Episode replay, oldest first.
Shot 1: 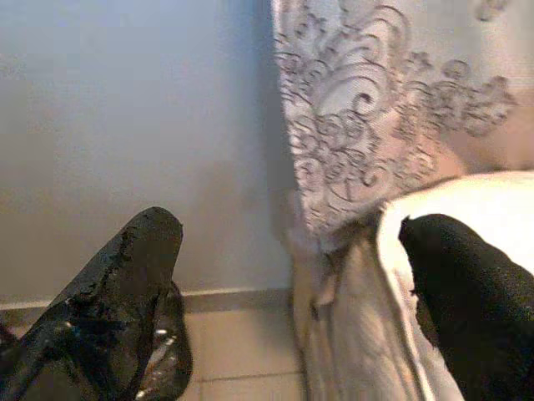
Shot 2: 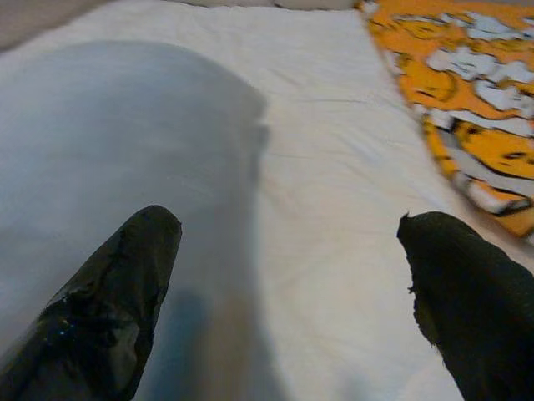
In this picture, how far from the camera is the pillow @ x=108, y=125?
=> 184 mm
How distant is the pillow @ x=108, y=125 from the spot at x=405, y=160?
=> 349 mm
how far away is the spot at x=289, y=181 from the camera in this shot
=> 384 mm
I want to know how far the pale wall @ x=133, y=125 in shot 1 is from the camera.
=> 516 mm
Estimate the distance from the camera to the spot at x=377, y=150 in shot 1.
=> 341 mm
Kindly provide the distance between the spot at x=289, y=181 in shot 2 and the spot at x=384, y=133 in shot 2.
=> 170 mm
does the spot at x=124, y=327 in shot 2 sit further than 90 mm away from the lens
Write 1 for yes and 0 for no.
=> 0
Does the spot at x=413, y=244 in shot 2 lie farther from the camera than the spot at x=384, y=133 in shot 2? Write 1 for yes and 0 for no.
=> 0
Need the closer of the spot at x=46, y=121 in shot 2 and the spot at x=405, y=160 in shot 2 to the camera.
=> the spot at x=46, y=121 in shot 2
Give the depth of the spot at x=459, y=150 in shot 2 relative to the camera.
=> 419 mm
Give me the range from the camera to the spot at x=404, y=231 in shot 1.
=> 102 mm
